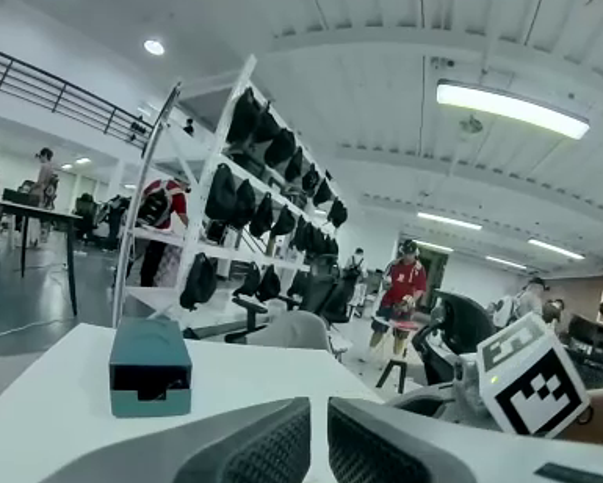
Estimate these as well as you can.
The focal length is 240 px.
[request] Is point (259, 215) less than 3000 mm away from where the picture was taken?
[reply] Yep.
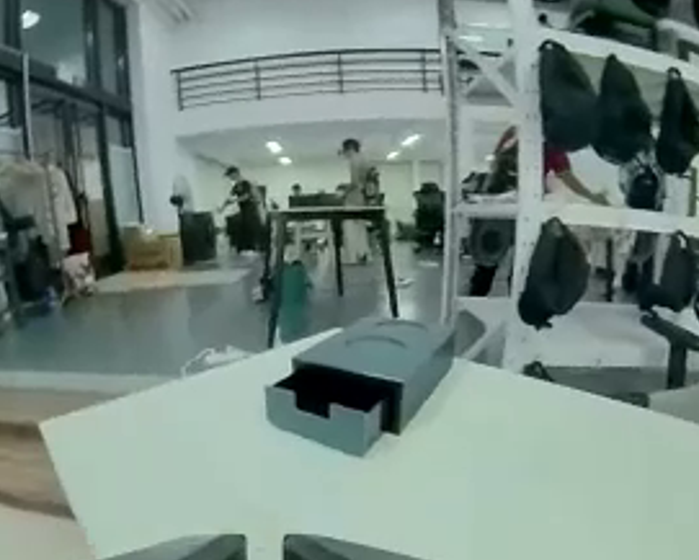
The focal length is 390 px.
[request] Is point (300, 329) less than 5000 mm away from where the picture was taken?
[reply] Yep.
